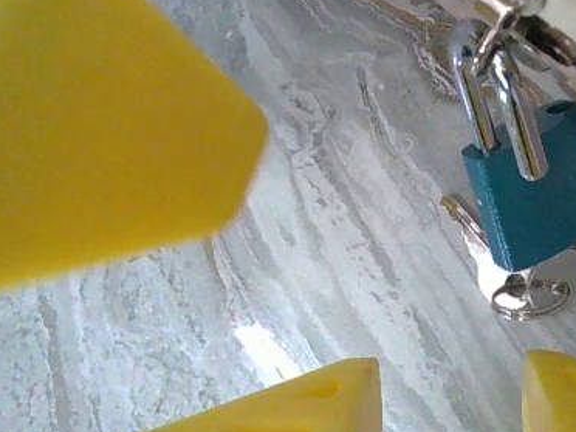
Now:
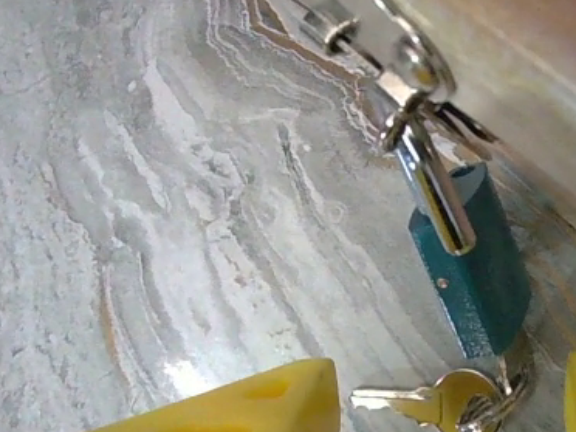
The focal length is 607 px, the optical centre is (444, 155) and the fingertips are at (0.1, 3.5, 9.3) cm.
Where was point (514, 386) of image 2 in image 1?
[557, 294]
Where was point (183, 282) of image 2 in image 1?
[272, 203]
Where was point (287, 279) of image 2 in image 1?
[362, 201]
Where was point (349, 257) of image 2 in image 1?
[417, 182]
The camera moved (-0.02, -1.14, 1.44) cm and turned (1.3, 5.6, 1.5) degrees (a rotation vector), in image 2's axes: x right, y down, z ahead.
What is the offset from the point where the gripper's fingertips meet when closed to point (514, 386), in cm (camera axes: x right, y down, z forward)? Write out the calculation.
In image 1: (557, 294)
Lens distortion: small
Without the rotation = (557, 294) rotated by (-1.3, -5.6, -1.5) degrees = (501, 304)
Shift in y = 304 - 386 = -82 px
Pixels from centre = 304 - 155 = 149 px
Depth = (focal length * move down - pixels from centre * move ahead) / shift = (607 * (-1.14) - 149 * 1.44) / (-82) = (-691.98 - 214.56) / (-82) = -906.54 / (-82) = 11.1 cm
Right of the camera = (x - centre x) * depth / focal length = (514 - 444) * 11.1 / 607 = 1.3 cm
Down from the camera = (y - centre y) * depth / focal length = (386 - 155) * 11.1 / 607 = 4.2 cm
From the fingertips = (right, down, depth) - fingertips = (1.3, 4.2, 11.1) - (0.1, 3.5, 9.3) = (1.2, 0.7, 1.8) cm
Between the fingers? maybe
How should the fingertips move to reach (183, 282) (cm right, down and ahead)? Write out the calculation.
In image 1: (272, 203)
Lens distortion: small
Without the rotation = (272, 203) rotated by (-1.3, -5.6, -1.5) degrees = (207, 224)
Shift in y = 224 - 282 = -58 px
Pixels from centre = 224 - 155 = 69 px
Depth = (focal length * move down - pixels from centre * move ahead) / shift = (607 * (-1.14) - 69 * 1.44) / (-58) = (-691.98 - 99.36) / (-58) = -791.34 / (-58) = 13.6 cm
Right of the camera = (x - centre x) * depth / focal length = (183 - 444) * 13.6 / 607 = -5.8 cm
Down from the camera = (y - centre y) * depth / focal length = (282 - 155) * 13.6 / 607 = 2.8 cm
From the fingertips = (right, down, depth) - fingertips = (-5.8, 2.8, 13.6) - (0.1, 3.5, 9.3) = (-5.9, -0.7, 4.3) cm
Between the fingers? no
